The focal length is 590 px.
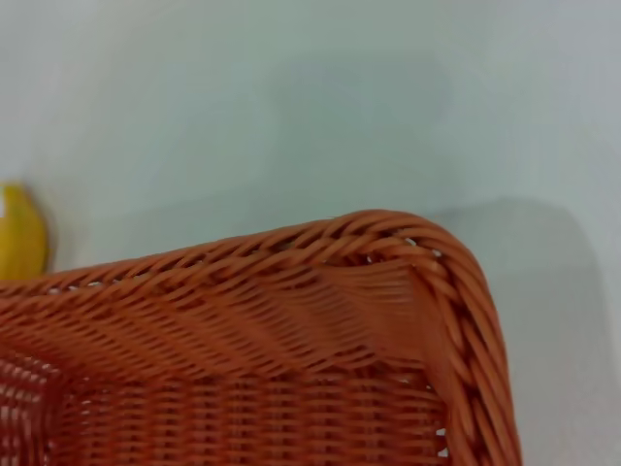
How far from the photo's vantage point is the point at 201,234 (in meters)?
0.328

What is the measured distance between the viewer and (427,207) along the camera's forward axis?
27.8 cm

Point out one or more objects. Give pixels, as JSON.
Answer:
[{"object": "banana", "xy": [19, 234]}, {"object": "orange basket", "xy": [292, 244]}]
